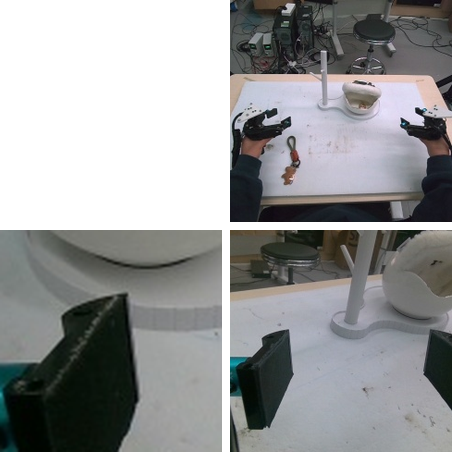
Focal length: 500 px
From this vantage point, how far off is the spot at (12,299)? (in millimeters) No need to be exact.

275 millimeters

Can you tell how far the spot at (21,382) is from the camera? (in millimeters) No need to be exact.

83 millimeters

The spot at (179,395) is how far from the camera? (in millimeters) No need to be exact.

222 millimeters

